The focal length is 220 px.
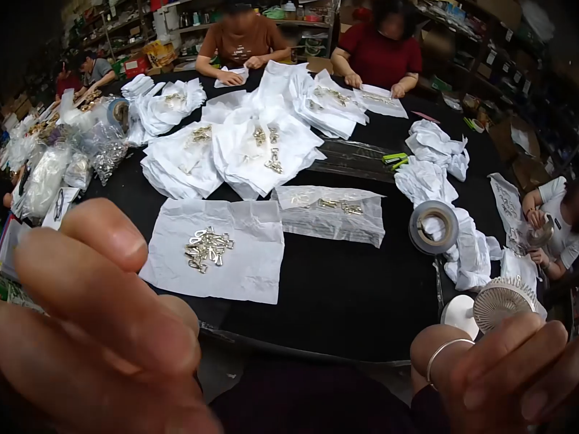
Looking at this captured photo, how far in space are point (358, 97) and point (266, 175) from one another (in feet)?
2.115

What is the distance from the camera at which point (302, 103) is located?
0.692 m

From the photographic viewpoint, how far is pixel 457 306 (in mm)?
393

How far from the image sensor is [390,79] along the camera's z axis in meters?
0.914

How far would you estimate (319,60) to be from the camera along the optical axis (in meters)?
1.846

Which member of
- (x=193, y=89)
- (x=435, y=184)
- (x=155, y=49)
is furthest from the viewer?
(x=155, y=49)

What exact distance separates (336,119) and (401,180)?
30.5cm

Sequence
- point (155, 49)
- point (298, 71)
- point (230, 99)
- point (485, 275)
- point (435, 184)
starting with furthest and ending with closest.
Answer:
point (155, 49), point (298, 71), point (230, 99), point (435, 184), point (485, 275)

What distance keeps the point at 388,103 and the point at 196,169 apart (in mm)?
868

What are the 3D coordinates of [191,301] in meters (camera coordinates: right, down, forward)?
(-0.212, 0.182, 0.422)

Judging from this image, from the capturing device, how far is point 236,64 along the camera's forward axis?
1058 millimetres

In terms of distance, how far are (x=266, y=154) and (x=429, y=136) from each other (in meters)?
0.588

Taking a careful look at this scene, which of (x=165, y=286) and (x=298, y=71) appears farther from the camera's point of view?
(x=298, y=71)

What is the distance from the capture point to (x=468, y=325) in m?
0.360

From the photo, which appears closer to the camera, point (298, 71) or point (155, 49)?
point (298, 71)

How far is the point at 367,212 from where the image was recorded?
1.819ft

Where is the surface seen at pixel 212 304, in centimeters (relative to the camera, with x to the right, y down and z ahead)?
(-16.0, 18.1, 41.6)

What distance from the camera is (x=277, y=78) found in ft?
2.352

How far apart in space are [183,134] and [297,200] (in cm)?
39.3

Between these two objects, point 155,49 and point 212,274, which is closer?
point 212,274

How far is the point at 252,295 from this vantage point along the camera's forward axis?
1.368 ft

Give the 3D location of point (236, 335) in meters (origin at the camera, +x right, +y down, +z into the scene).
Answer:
(-0.106, 0.238, 0.391)

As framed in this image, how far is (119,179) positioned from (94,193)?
0.398 ft
